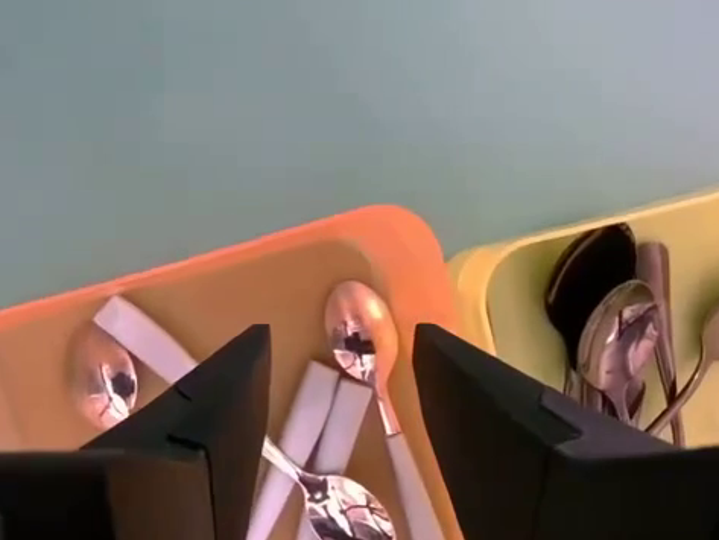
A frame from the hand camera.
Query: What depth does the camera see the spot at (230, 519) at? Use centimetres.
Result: Around 6.9cm.
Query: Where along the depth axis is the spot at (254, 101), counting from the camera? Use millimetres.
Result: Around 209mm.
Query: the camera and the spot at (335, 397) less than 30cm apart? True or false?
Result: True.
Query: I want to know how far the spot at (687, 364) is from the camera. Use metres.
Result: Around 0.250m.
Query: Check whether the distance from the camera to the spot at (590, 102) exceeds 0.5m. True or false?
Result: False.
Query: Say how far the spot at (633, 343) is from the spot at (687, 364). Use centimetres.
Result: Around 4.8cm.
